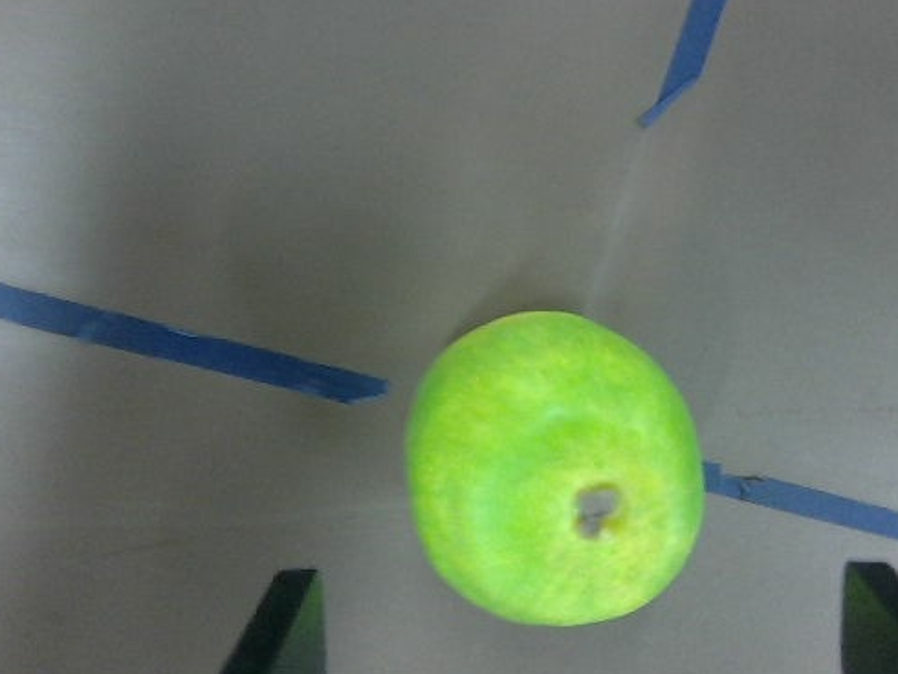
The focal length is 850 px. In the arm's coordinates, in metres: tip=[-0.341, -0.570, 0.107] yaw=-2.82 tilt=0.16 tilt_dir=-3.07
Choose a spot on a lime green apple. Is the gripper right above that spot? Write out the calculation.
Lime green apple: at (556, 486)
Spot straight below the gripper: (537, 495)
Offset right in the image ≈ 0.005 m
Offset up in the image ≈ 0.002 m
Image right, in the arm's axes = (cos(yaw), sin(yaw)) = (cos(-2.82), sin(-2.82)) = (-0.949, -0.316)
Image up, in the arm's axes = (-sin(yaw), cos(yaw)) = (0.316, -0.949)
Move = offset right · image right + offset up · image up = 0.005 · (-0.949, -0.316) + 0.002 · (0.316, -0.949) = (-0.004, -0.003) m
Goal = tip + move = (-0.341, -0.570) + (-0.004, -0.003) = (-0.345, -0.573) m
Length of the move = √((-0.004)² + (-0.003)²) = 0.005 m
Lined up (within 0.02 m)? 0.005 < 0.02, so yes
